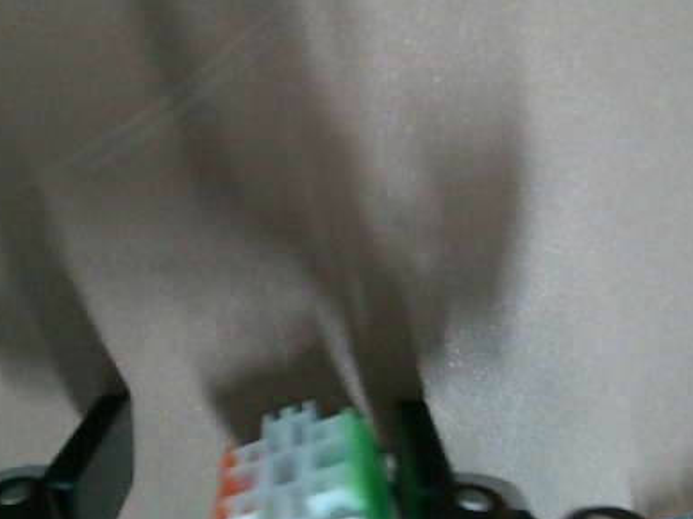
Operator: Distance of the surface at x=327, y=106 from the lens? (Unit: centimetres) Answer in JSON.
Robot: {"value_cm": 12.2}
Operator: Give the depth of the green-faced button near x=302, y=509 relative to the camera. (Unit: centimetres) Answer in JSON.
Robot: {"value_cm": 12.6}
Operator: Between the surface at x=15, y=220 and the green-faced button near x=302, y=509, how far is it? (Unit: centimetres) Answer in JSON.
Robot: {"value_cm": 7.6}
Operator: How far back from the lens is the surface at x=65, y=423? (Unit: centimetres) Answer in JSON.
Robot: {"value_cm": 15.2}
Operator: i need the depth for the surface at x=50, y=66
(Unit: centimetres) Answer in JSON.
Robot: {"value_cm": 11.6}
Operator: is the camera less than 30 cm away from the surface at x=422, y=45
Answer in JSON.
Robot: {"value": true}
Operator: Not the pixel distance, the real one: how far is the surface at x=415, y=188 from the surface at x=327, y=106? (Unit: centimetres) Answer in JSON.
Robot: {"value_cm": 2.3}
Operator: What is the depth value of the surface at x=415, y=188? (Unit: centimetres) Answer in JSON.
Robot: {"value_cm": 13.0}
